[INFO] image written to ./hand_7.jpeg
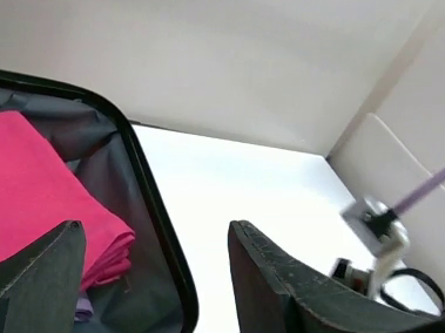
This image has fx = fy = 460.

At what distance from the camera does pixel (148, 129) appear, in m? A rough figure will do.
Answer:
0.87 metres.
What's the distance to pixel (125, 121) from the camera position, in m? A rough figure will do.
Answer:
0.64 metres.
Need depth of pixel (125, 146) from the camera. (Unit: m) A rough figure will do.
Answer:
0.62 metres.
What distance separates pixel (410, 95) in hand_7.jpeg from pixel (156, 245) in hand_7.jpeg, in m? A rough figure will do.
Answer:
0.75 metres.
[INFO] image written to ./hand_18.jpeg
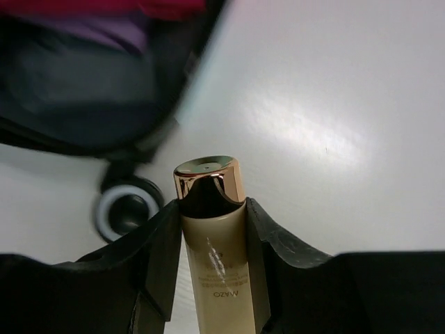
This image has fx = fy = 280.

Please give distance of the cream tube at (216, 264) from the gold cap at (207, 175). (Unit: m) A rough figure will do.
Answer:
0.04 metres.
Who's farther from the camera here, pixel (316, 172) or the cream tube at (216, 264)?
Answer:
Pixel (316, 172).
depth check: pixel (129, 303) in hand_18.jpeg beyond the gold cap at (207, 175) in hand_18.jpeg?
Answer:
Nope.
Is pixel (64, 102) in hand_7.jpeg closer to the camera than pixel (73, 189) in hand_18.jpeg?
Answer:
Nope.
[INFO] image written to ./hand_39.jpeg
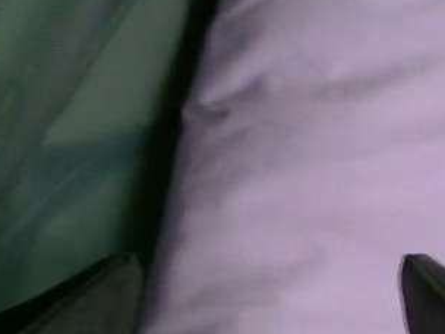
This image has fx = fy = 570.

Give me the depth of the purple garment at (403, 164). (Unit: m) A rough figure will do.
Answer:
0.23 metres.
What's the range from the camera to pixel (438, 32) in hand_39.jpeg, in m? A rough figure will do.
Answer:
0.24 metres.
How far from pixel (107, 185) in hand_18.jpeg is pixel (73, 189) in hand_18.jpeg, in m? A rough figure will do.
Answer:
0.06 metres.
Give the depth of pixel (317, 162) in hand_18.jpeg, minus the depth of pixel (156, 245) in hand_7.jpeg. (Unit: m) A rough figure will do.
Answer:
-0.24 metres.
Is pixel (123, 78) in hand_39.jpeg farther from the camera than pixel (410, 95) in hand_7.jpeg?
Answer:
Nope.
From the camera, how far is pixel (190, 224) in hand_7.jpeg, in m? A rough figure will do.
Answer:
0.72 metres.
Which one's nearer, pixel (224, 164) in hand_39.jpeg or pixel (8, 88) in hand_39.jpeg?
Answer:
Pixel (8, 88) in hand_39.jpeg.
